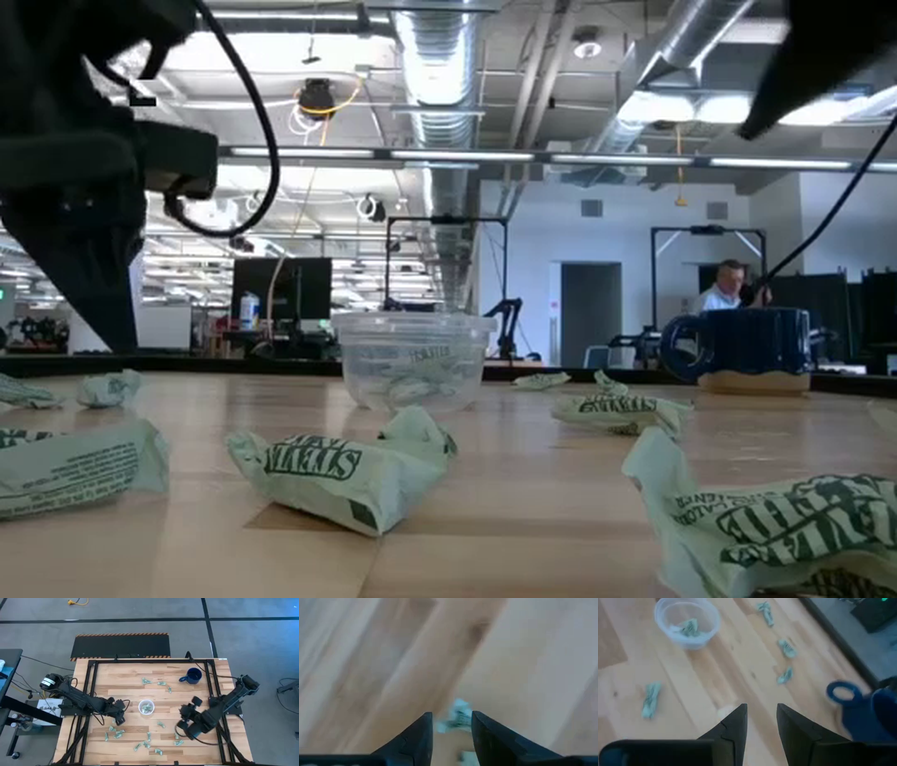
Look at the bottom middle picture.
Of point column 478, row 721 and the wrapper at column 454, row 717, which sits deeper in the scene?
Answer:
I think the wrapper at column 454, row 717.
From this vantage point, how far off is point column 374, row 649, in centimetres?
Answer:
Depth: 13cm.
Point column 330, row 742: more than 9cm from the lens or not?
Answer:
Yes
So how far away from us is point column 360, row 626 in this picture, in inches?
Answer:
Around 5in.
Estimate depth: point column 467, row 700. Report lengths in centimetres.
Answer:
Estimated at 14cm.
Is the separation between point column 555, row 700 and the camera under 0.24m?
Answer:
Yes
